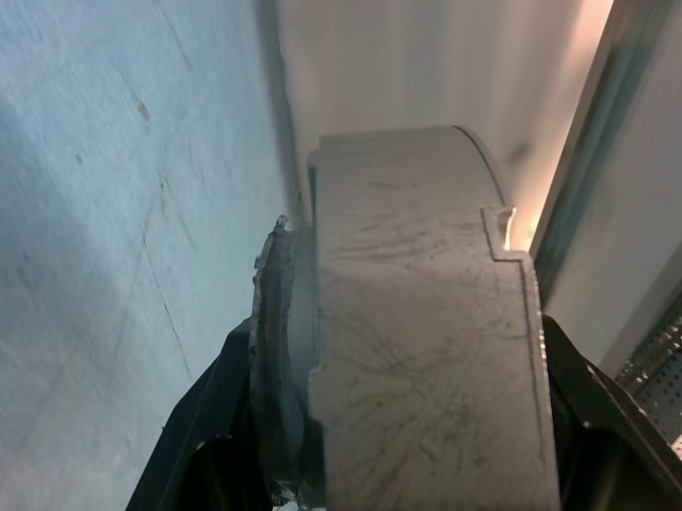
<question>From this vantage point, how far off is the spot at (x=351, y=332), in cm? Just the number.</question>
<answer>6.3</answer>
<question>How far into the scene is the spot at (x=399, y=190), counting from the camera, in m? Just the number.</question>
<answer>0.074</answer>
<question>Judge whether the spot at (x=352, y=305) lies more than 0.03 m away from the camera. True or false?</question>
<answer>true</answer>
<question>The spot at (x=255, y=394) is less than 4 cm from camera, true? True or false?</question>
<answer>false</answer>
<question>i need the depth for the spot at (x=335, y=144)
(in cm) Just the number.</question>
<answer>8.3</answer>
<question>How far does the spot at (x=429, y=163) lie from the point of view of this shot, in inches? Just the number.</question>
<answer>3.1</answer>
